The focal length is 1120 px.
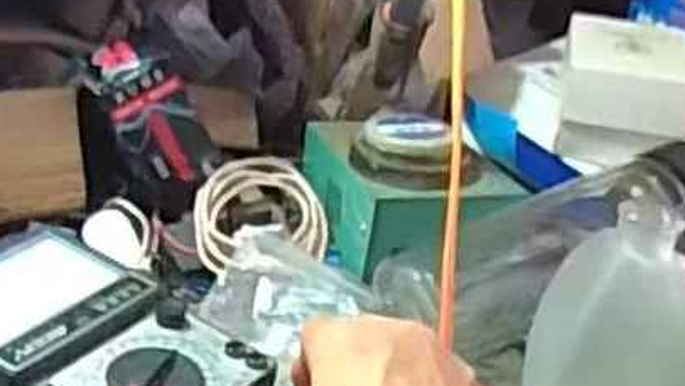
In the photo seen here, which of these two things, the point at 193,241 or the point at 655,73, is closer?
the point at 193,241

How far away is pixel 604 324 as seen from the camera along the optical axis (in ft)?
1.773

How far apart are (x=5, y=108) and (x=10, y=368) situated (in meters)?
0.223

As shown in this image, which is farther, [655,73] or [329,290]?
[655,73]

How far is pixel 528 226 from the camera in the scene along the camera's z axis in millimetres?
677

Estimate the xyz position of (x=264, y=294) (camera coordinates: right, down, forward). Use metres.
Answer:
(-0.045, 0.058, 0.641)

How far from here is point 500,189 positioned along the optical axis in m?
0.692

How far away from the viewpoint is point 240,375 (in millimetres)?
534

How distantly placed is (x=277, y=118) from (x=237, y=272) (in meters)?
0.185

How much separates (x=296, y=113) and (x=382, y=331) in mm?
366

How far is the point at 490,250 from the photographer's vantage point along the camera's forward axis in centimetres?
66.8

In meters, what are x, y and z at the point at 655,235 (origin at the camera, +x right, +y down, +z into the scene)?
(0.147, 0.020, 0.544)

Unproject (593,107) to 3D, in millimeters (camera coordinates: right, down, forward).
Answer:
(169, -58, 777)

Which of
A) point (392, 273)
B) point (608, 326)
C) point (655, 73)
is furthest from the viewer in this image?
point (655, 73)

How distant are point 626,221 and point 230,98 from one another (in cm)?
33.4

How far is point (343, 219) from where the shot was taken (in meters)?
0.708

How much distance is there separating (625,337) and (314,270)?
0.196 meters

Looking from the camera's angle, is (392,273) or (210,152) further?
(210,152)

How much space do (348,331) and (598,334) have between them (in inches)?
5.69

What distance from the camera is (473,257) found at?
66.5 cm

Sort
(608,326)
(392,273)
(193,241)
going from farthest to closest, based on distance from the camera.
(193,241)
(392,273)
(608,326)

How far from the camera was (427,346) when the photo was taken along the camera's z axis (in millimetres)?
460

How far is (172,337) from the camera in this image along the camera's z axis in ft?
1.809
